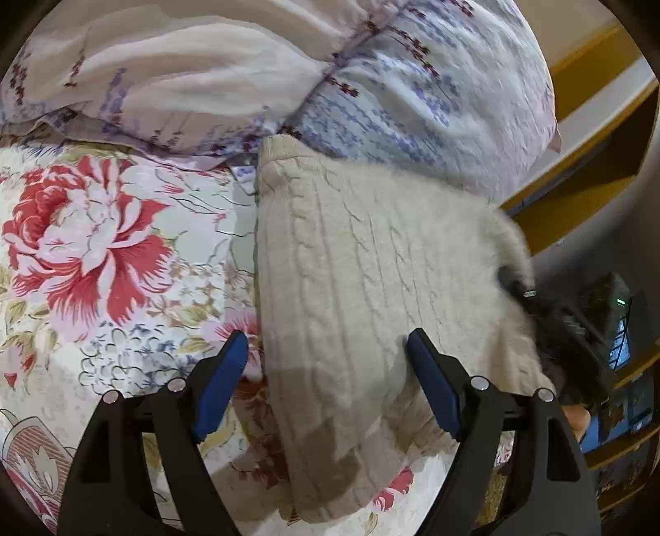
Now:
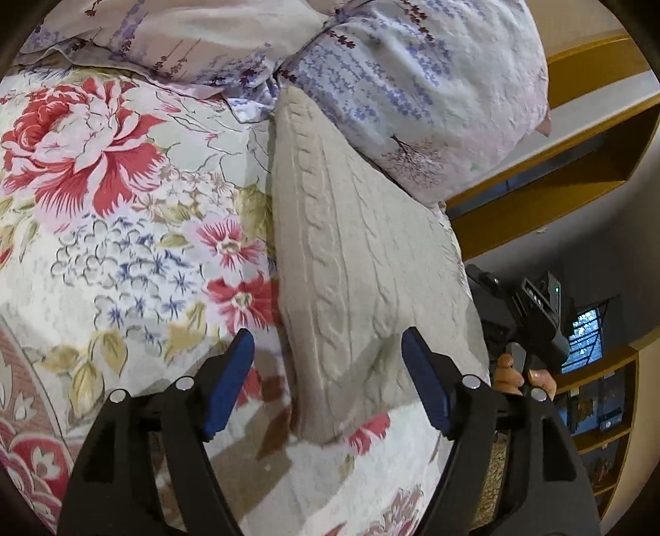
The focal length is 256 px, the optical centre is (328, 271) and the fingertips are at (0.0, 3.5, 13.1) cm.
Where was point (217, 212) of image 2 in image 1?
[233, 307]
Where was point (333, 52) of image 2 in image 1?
[337, 103]
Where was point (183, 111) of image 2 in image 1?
[186, 190]
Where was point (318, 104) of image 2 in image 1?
[319, 153]
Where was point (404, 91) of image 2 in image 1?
[415, 137]
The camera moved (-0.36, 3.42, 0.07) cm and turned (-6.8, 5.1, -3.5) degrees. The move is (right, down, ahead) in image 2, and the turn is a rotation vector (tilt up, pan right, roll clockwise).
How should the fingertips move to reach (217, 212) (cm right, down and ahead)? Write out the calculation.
Match in image 1: (233, 307)
Lens distortion: too large to triangulate
Depth by eye ≈ 13.3 cm
Right of the camera ≈ -6.3 cm
Down from the camera ≈ -3.4 cm
Offset = (right, down, depth) - fingertips = (-6.3, -3.4, 13.3) - (0.0, 3.5, 13.1) = (-6.3, -6.9, 0.2) cm
Between the fingers? no
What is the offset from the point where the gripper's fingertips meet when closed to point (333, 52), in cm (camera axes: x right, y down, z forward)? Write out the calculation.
Match in image 1: (337, 103)
Lens distortion: too large to triangulate
Depth by eye ≈ 18.2 cm
Right of the camera ≈ 0.5 cm
Down from the camera ≈ -21.4 cm
Offset = (right, down, depth) - fingertips = (0.5, -21.4, 18.2) - (0.0, 3.5, 13.1) = (0.5, -24.9, 5.1) cm
Between the fingers? no
